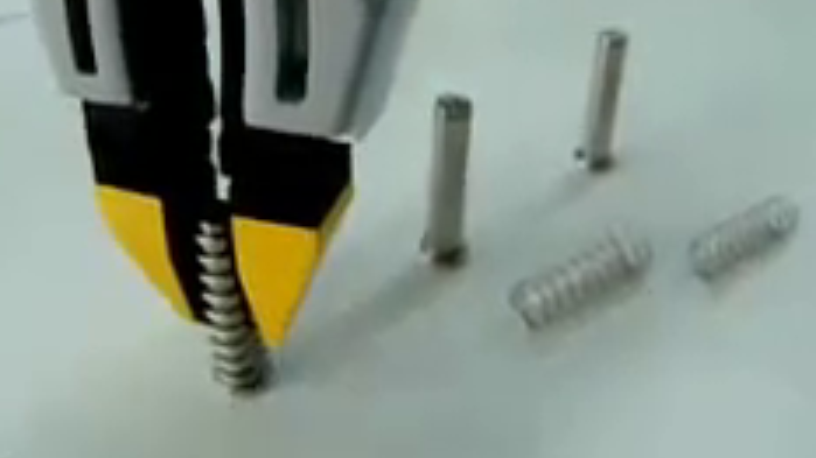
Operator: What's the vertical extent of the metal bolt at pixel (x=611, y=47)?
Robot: It stands 5.3 cm high.
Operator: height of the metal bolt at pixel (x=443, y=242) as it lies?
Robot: I'd say 5.7 cm.
